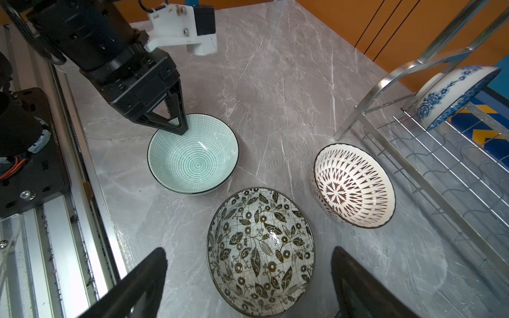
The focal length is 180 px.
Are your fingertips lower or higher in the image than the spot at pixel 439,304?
In the image, the fingertips appear higher than the spot at pixel 439,304.
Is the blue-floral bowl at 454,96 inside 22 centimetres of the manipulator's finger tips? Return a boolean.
False
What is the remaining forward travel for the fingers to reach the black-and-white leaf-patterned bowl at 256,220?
12.1 centimetres or so.
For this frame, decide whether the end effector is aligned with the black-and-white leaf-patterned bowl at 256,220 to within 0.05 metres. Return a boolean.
False
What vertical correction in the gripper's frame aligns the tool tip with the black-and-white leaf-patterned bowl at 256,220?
Move 9.7 centimetres down.
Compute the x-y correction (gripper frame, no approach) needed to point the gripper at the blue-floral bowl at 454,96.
Shift 33.0 centimetres right and 3.8 centimetres up.
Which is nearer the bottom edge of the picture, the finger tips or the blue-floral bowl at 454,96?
The finger tips are nearer the bottom of the picture than the blue-floral bowl at 454,96.
